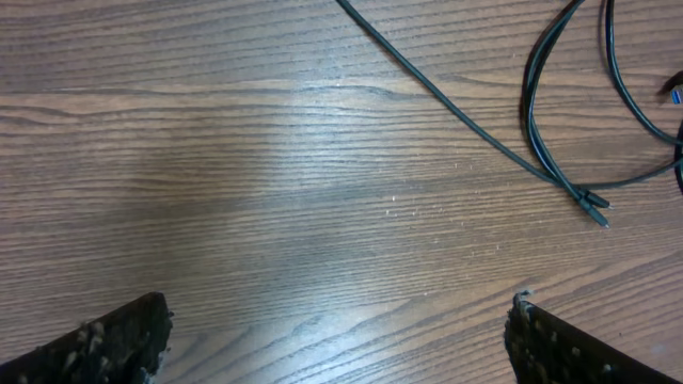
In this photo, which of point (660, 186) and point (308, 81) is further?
point (660, 186)

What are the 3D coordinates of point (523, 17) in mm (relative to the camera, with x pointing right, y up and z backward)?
(133, 129, -253)

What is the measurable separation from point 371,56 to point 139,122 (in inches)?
6.03

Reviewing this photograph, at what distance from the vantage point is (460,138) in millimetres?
255

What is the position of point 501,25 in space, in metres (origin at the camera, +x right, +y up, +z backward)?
(0.115, 0.122, -0.250)

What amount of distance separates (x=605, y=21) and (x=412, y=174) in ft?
0.65

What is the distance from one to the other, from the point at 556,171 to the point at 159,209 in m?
0.29

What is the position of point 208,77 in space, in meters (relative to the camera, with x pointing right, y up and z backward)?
(-0.083, 0.072, -0.214)

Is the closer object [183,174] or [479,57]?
[183,174]

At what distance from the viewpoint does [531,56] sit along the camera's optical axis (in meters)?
0.26

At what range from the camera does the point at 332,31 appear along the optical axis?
0.740 feet

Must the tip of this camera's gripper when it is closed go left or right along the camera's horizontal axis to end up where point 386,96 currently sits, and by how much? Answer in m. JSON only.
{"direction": "right", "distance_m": 0.031}

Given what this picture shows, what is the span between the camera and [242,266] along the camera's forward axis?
23.4 cm

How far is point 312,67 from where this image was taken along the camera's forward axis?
8.90 inches

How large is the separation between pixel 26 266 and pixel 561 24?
1.303ft

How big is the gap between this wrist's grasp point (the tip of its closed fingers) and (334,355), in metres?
0.18

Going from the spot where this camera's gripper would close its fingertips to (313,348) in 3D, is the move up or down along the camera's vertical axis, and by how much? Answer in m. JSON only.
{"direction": "down", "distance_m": 0.080}

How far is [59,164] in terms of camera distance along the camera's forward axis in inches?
7.97

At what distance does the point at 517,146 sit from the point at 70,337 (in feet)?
0.92

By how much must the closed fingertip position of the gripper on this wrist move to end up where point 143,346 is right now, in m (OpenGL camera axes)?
(-0.047, -0.003, 0.012)

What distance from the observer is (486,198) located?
267 millimetres

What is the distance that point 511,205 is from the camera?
273 millimetres

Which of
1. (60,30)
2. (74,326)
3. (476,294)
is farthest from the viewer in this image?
(476,294)

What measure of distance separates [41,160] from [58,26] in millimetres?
77

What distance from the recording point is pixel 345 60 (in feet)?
0.75

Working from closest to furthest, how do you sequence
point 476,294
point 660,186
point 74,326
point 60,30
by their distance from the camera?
point 60,30
point 74,326
point 476,294
point 660,186

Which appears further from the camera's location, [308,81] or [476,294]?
[476,294]
